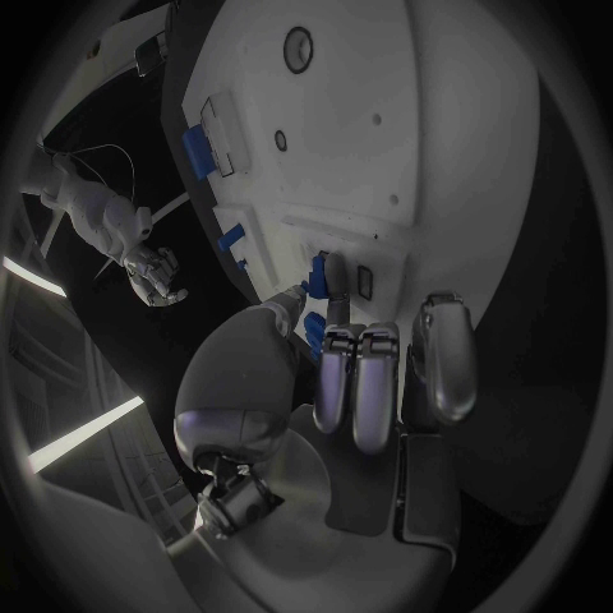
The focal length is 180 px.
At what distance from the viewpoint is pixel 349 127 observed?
0.211 ft

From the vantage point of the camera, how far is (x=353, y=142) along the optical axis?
6.8 cm

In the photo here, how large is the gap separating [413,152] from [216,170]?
26.4 cm

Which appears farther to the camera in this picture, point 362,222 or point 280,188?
point 280,188

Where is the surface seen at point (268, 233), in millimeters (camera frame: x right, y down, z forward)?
(-48, -71, 198)

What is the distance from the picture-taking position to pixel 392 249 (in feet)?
0.299

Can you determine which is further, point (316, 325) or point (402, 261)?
point (316, 325)

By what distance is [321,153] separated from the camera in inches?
3.30

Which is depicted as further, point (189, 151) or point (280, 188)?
point (189, 151)

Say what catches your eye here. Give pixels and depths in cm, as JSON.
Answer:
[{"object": "small blue peg", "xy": [317, 271], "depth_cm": 12.6}]

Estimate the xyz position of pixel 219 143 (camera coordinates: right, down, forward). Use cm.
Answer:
(-9.3, -13.5, 13.5)

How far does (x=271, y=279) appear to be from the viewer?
25.0 cm

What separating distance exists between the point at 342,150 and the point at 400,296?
77mm

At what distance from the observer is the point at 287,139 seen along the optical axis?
0.093m

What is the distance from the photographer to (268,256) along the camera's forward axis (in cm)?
23.1

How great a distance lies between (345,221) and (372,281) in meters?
0.037

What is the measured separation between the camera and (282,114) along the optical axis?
8.3 centimetres
